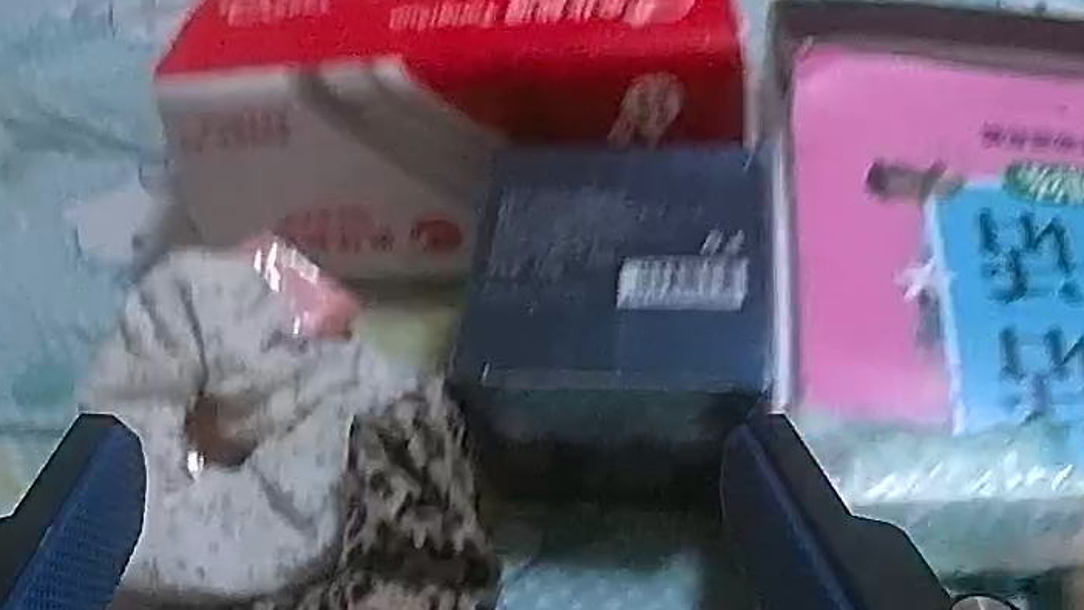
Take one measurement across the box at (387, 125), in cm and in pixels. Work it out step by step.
Actual size ~ 17.0 cm
Endpoints: (169, 147), (745, 90)
Size in the image = sqrt((745 - 169)**2 + (147 - 90)**2) = 579 px
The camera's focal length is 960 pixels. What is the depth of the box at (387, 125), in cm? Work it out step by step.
Depth = focal length * actual size / size in the image = 960 * 17.0 / 579 = 28.2 cm
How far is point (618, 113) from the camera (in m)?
0.26
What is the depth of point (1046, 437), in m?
0.18
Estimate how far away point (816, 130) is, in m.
0.32
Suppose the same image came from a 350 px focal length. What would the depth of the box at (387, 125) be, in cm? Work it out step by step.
Depth = focal length * actual size / size in the image = 350 * 17.0 / 579 = 10.3 cm
